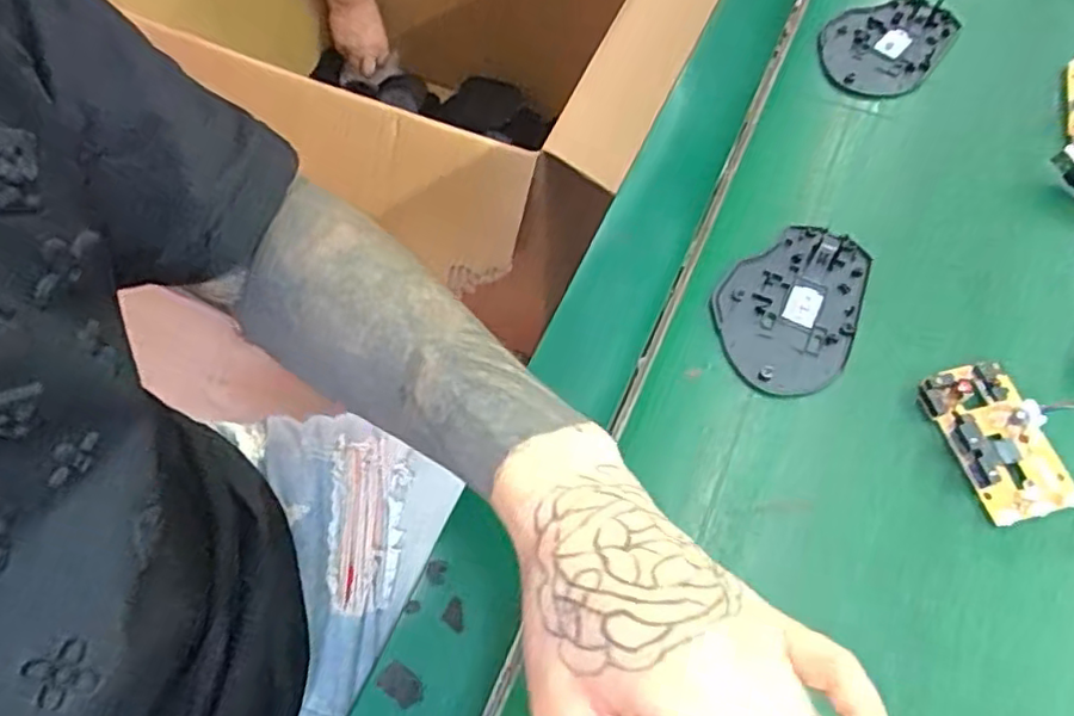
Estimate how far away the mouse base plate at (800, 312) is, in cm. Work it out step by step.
Opposite edges: (790, 226), (790, 398)
True size ≈ 9.3 cm
Apparent size = 398 - 226 = 172 px
Focal length ≈ 730 px
Depth = focal length · true size / apparent size = 730 · 9.3 / 172 = 39.5 cm
